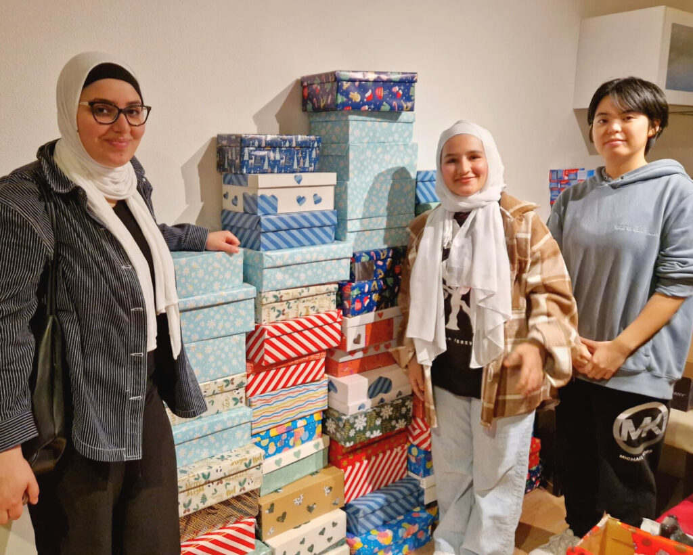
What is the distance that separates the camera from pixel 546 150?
3029 mm

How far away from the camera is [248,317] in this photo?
1724mm

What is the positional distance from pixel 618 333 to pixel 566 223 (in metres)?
0.36

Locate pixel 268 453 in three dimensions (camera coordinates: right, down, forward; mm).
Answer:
(-234, 528, 1884)

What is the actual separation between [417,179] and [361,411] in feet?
2.56

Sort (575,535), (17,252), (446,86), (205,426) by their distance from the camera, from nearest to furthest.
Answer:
(17,252), (205,426), (575,535), (446,86)

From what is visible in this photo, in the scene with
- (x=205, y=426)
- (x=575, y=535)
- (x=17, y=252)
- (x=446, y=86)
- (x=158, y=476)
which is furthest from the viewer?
(x=446, y=86)

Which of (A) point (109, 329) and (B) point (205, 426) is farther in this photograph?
(B) point (205, 426)

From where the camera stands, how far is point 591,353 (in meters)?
1.79

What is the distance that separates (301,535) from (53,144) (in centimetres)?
131

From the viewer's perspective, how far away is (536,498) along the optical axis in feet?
8.22

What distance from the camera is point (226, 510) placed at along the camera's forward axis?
1.74 m

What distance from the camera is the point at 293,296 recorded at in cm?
183

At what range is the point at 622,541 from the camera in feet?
5.34

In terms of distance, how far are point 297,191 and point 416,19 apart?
0.97 meters

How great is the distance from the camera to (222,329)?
1.68 metres

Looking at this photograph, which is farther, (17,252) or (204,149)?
(204,149)

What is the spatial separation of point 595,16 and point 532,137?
734mm

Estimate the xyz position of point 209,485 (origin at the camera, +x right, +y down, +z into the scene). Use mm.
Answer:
(-361, 548, 1657)

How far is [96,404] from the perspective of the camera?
118 cm

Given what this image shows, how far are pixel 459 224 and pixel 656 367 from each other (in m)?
0.68

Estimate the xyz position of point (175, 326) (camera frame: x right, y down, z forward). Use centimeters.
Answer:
(-36, 10, 133)
